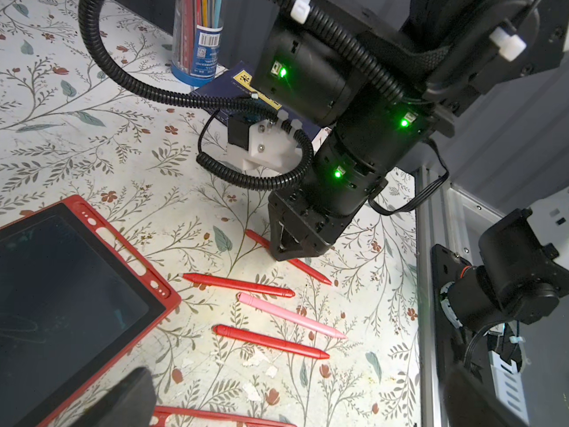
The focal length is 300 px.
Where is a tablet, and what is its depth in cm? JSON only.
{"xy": [9, 319], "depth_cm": 21.0}
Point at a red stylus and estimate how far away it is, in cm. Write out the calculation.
Location: (228, 331)
Edge pixels: (212, 328), (329, 357)
Span in the image = √((329 − 212)² + (357 − 328)²) = 121 px
True span ≈ 11.4 cm
Depth = focal length × true span ÷ span in the image = 300 × 11.4 ÷ 121 = 28.3 cm
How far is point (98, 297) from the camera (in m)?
0.24
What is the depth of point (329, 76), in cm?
17.1
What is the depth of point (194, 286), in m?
0.28
